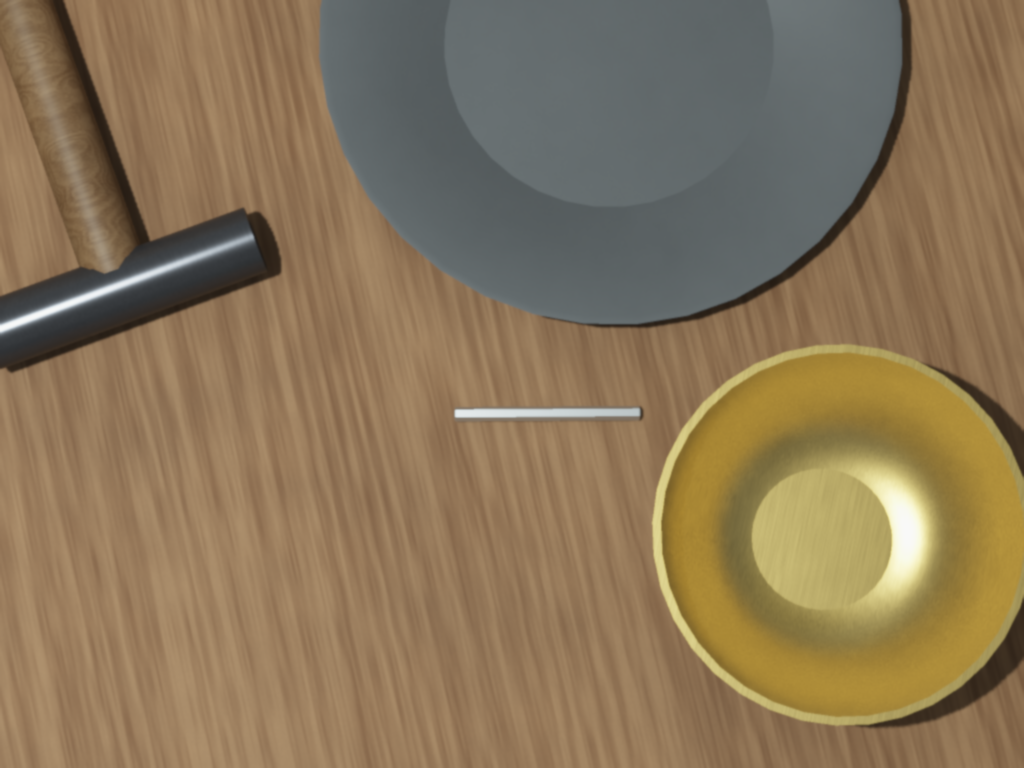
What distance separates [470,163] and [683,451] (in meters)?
0.146

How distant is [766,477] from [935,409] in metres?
0.071

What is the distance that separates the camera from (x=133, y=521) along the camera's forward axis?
0.818 meters

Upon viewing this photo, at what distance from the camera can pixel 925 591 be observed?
0.807 meters

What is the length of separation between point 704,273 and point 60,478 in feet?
0.859

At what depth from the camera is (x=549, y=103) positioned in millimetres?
835

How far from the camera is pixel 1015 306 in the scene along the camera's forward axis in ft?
2.727

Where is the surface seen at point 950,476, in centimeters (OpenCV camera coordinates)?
(16.7, 3.5, 80.3)

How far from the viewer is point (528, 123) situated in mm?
834

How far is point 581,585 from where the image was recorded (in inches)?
32.15

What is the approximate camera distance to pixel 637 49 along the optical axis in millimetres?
838

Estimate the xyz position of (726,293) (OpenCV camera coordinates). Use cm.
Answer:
(8.3, -3.5, 81.4)

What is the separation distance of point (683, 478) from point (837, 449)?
2.69 inches

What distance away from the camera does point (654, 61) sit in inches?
32.97

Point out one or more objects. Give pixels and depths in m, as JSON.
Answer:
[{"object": "bowl", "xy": [841, 534], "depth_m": 0.816}]
